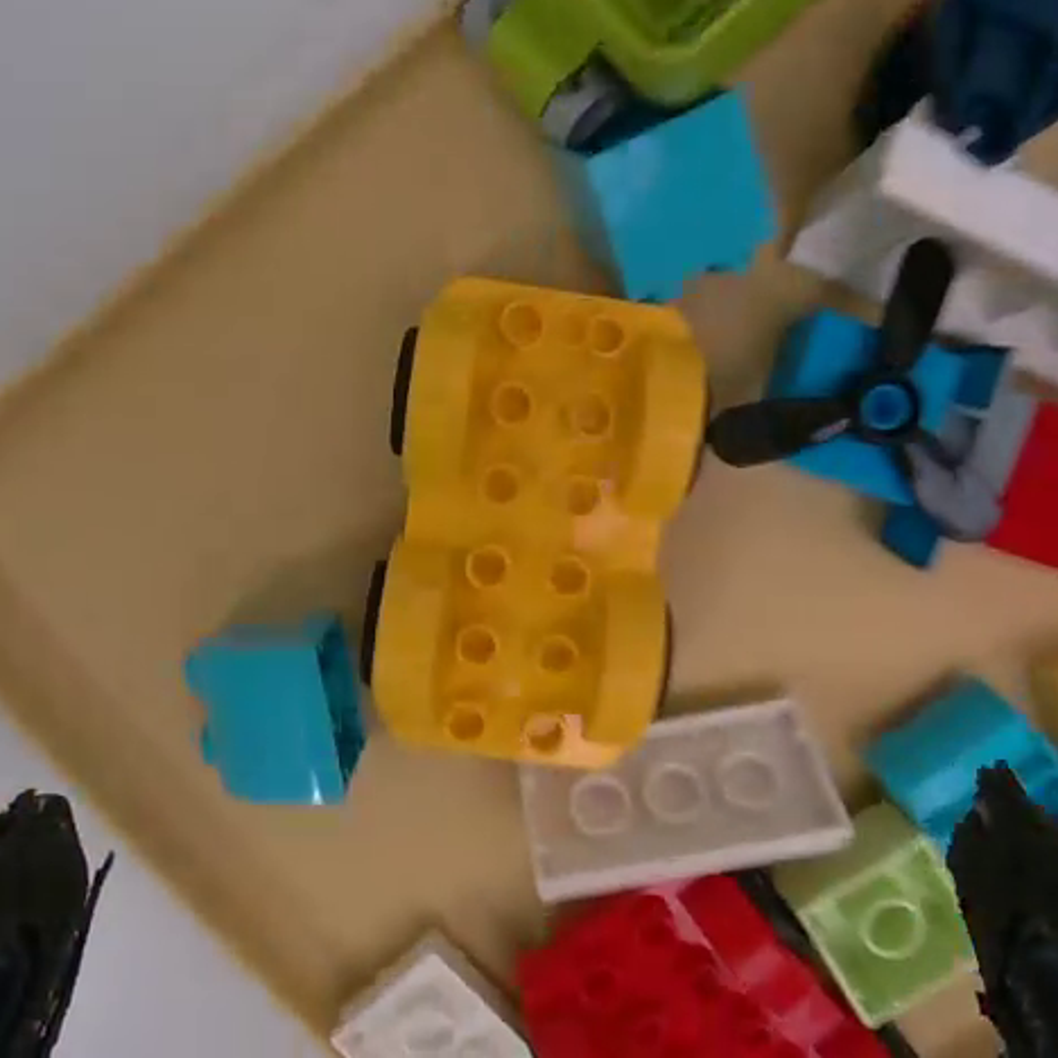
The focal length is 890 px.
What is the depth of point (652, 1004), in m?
0.187
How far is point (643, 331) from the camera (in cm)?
16.4
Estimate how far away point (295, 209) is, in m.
0.195
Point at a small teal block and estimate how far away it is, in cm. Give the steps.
Pixel: (279, 713)
Endpoints: (203, 725), (360, 704)
Size in the image = sqrt((360 - 203)**2 + (725 - 704)**2) = 158 px
Actual size ~ 3.4 cm
Distance = focal length * actual size / size in the image = 890 * 3.4 / 158 = 19.2 cm
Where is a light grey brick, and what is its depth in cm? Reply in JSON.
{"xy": [688, 801], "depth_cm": 19.1}
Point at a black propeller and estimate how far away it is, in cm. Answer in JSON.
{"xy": [885, 403], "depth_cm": 17.6}
